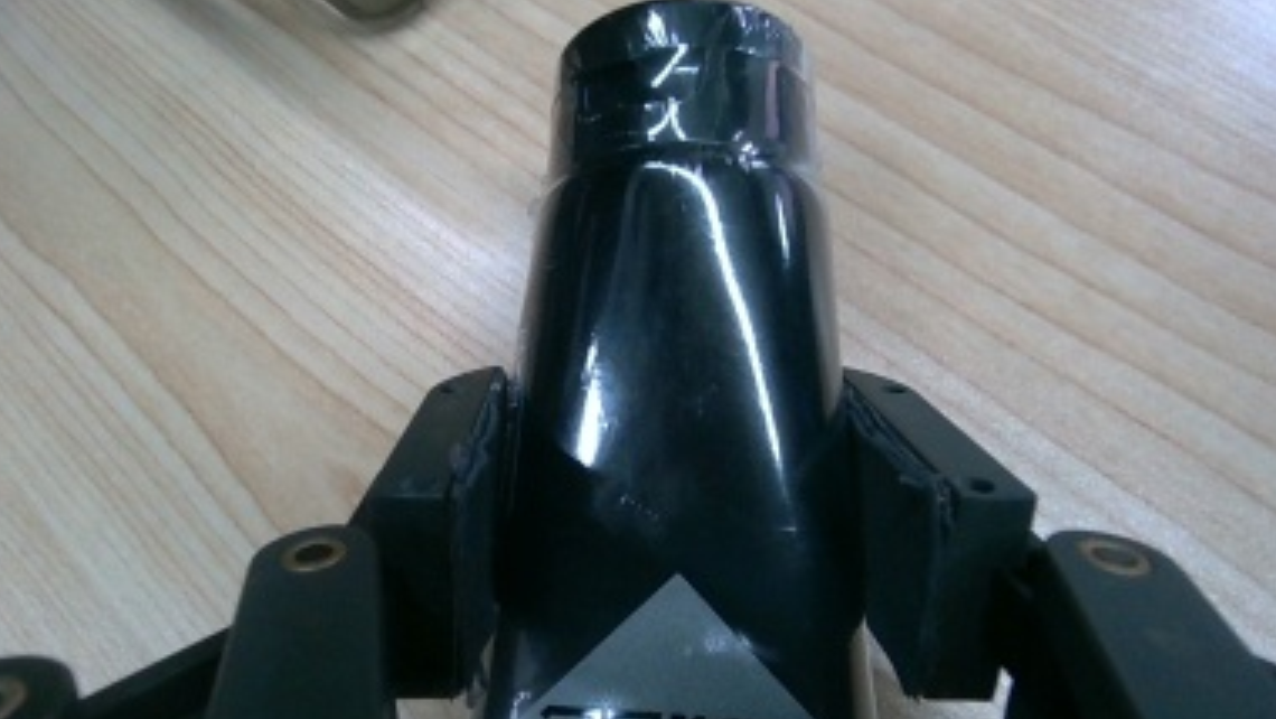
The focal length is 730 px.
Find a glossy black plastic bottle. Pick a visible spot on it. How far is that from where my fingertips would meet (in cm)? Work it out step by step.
Where the fingertips would meet: pixel (660, 424), depth: about 11.2 cm
Glossy black plastic bottle: pixel (679, 364), depth: about 7.8 cm
Ahead = object depth - fingertip depth = 7.8 - 11.2 = -3.4 cm
Right of the fingertips: about -0.1 cm
Down from the fingertips: about -0.8 cm
Distance = sqrt(ahead^2 + right^2 + down^2) = sqrt((-3.4)^2 + (-0.1)^2 + (-0.8)^2) = 3.5 cm
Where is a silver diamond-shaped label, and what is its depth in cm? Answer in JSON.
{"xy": [669, 710], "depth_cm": 7.0}
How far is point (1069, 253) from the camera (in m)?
0.119
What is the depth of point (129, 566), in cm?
12.0
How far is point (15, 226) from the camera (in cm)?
14.6
